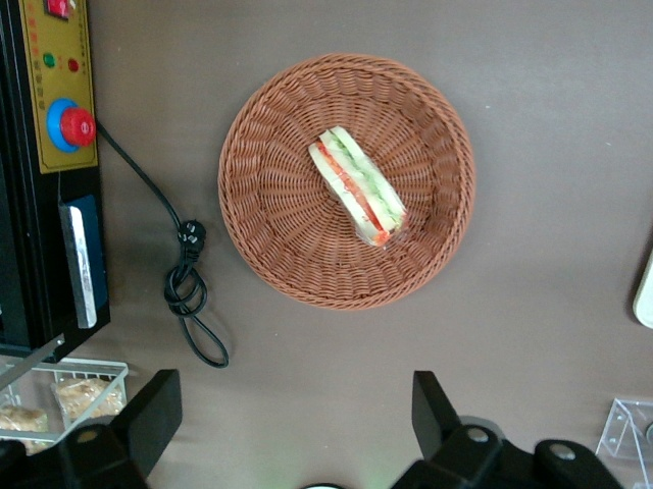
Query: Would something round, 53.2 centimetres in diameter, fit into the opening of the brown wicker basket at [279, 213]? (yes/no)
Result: no
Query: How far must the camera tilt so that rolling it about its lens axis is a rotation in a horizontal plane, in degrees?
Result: 18°
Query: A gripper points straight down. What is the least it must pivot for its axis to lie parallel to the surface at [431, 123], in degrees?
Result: 27°
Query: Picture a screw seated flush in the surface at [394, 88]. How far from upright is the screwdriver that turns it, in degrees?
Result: 64°
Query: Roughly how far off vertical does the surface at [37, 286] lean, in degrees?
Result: 55°
